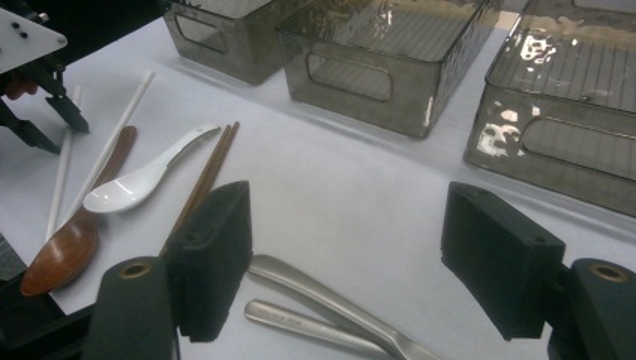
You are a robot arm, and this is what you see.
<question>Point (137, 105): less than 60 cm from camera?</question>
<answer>Yes</answer>
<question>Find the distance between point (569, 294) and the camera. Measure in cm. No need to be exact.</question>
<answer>6 cm</answer>
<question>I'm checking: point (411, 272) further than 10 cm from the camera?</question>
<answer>Yes</answer>
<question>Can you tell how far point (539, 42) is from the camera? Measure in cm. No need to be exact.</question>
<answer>37 cm</answer>
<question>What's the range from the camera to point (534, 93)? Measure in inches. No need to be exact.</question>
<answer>8 in</answer>
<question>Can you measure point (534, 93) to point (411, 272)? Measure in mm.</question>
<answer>135 mm</answer>
